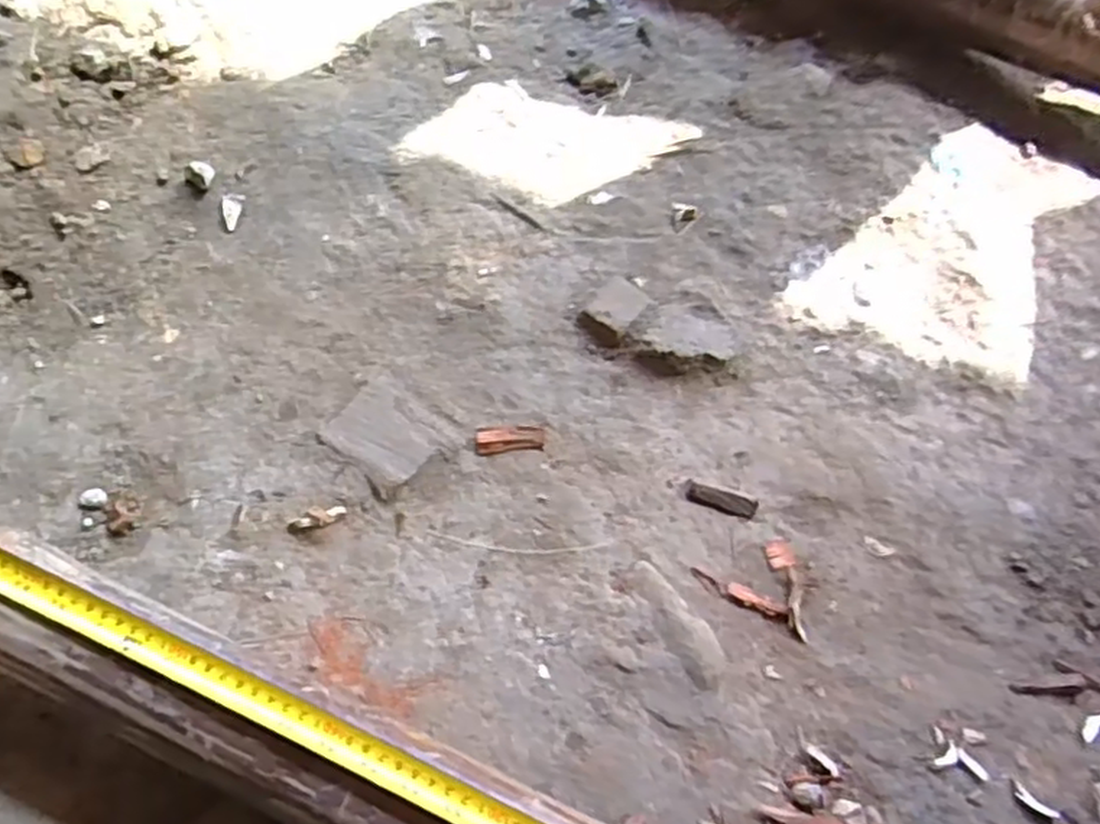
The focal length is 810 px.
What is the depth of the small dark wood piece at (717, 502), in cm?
62.5
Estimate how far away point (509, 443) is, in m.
0.632
